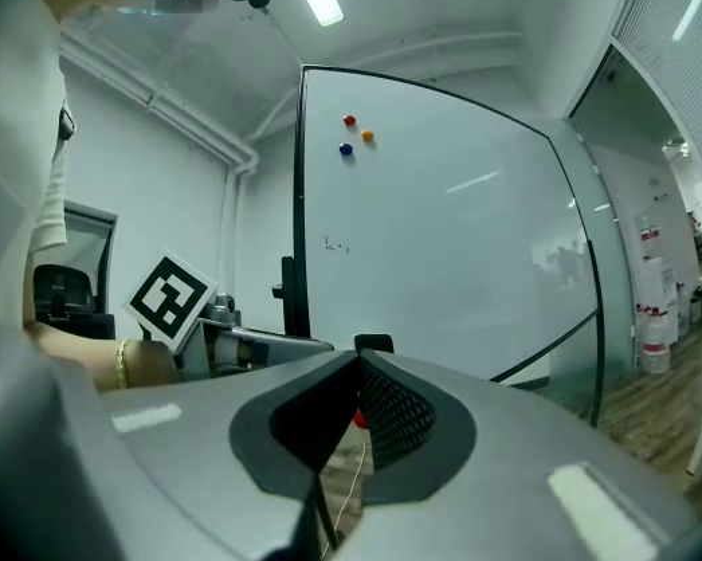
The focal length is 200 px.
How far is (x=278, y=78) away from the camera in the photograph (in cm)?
160.7

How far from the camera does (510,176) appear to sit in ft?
1.601

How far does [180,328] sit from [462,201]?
553 millimetres

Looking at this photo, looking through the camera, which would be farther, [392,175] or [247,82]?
[247,82]

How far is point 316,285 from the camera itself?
1.141 feet

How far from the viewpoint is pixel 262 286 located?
2.186 m

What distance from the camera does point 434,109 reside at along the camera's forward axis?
45.6 cm

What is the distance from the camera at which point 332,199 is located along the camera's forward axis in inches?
14.49

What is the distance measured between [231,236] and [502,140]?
255.8 centimetres

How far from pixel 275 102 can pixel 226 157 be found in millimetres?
962

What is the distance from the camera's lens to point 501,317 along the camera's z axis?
0.420m

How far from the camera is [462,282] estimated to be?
406mm

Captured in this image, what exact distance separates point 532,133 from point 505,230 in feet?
2.254

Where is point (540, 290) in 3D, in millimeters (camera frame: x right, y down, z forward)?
(551, 47, 459)

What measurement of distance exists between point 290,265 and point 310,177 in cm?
17.8

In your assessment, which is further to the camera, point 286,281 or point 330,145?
point 330,145

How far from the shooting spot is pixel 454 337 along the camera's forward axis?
389mm

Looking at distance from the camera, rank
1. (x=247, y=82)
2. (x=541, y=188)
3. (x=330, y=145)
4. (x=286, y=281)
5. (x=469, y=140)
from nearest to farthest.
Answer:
(x=286, y=281) → (x=330, y=145) → (x=469, y=140) → (x=541, y=188) → (x=247, y=82)

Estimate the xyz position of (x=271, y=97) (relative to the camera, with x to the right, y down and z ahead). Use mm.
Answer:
(-1040, -2238, 1848)

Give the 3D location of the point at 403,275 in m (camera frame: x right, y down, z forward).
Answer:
(0.100, -0.008, 0.380)

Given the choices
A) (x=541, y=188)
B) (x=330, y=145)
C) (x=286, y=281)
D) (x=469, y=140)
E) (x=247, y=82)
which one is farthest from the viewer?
(x=247, y=82)

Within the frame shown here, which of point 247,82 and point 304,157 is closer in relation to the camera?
point 304,157

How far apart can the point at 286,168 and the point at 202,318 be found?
2.558 m
